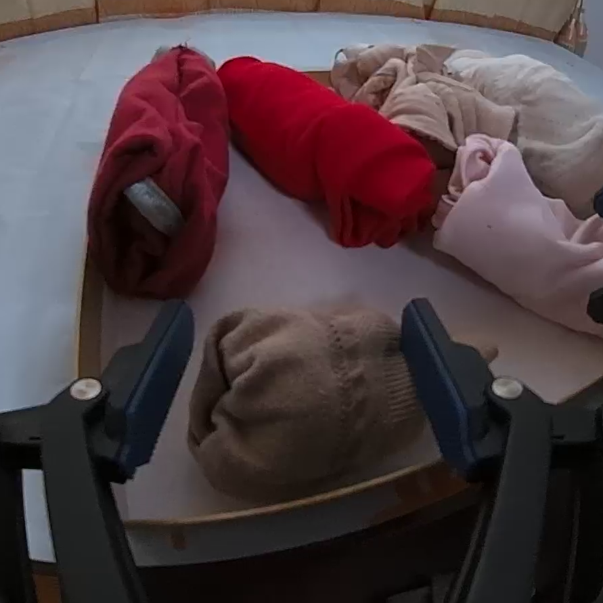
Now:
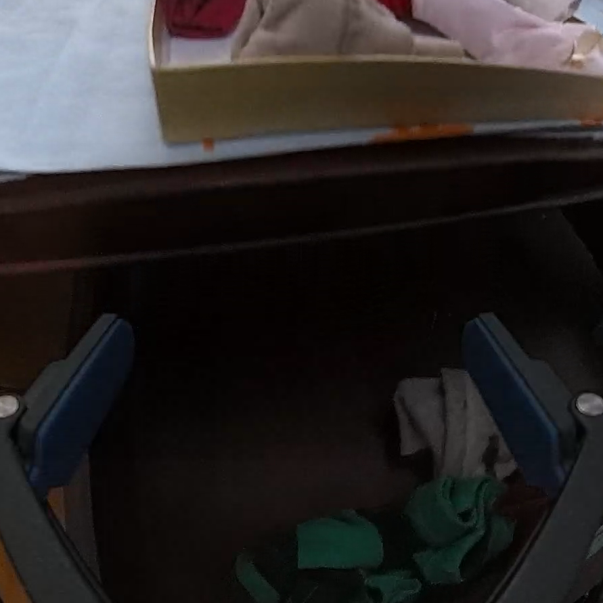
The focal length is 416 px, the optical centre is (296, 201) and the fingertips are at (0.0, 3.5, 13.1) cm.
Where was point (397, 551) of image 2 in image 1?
out of view
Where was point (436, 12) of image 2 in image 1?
[467, 252]
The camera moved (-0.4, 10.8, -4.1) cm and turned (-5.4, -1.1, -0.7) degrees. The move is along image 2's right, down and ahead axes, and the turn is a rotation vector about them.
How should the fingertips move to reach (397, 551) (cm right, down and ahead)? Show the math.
Same point in image 1: out of view, so can't triangulate
Depth by eye ≈ 13.5 cm
Right of the camera ≈ 4.6 cm
Down from the camera ≈ 15.9 cm
Offset = (right, down, depth) - fingertips = (4.6, 15.9, 13.5) - (0.0, 3.5, 13.1) = (4.6, 12.4, 0.4) cm
If I closed now, would that point be between the fingertips? no
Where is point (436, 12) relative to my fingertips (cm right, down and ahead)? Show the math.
Same point in image 1: (467, 252)
Lens distortion: too large to triangulate
Depth by eye ≈ 19.9 cm
Right of the camera ≈ 7.6 cm
Down from the camera ≈ -10.3 cm
Offset = (right, down, depth) - fingertips = (7.6, -10.3, 19.9) - (0.0, 3.5, 13.1) = (7.6, -13.8, 6.8) cm
If I closed now, would that point be between the fingertips? no
